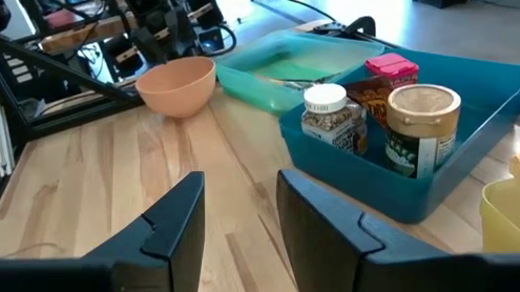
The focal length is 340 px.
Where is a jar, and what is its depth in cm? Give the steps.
Position in the image: (334, 117)
Endpoints: (302, 119), (365, 119)
Size in the image = 365 - 302 = 63 px
Physical size ≈ 7.0 cm
Depth = focal length * physical size / size in the image = 340 * 7.0 / 63 = 37.8 cm
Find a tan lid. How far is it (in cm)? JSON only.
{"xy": [422, 105], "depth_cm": 31.1}
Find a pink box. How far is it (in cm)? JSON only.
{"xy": [390, 65], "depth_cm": 44.3}
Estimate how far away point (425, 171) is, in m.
0.321
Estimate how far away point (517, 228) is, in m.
0.244
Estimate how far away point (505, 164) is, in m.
0.371
